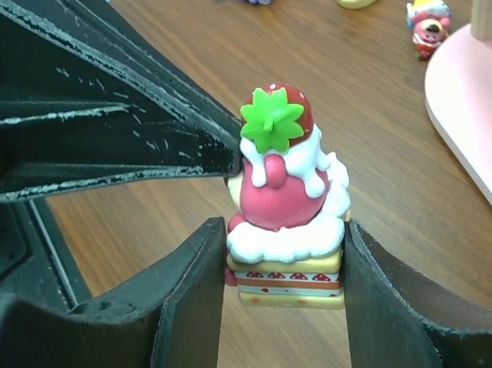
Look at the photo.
The distance between the lens and the small strawberry-cake toy seen at <285, 203> is 0.123 metres.
